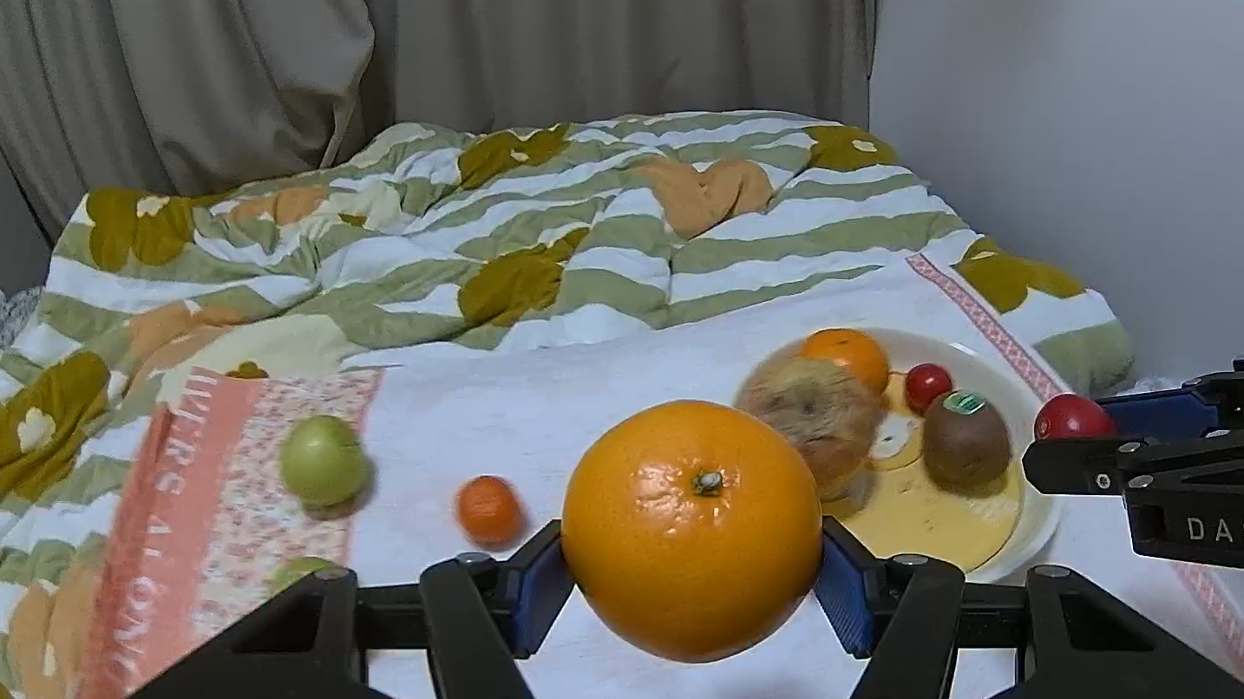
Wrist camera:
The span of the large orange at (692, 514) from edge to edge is 2.1 inches.
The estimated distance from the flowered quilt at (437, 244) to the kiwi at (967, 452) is 33.8 inches.
